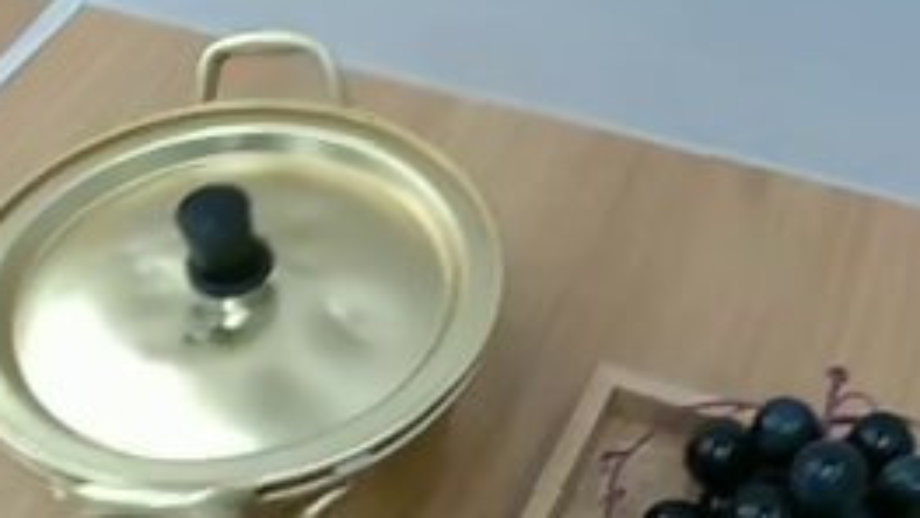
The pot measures 166 millimeters across.
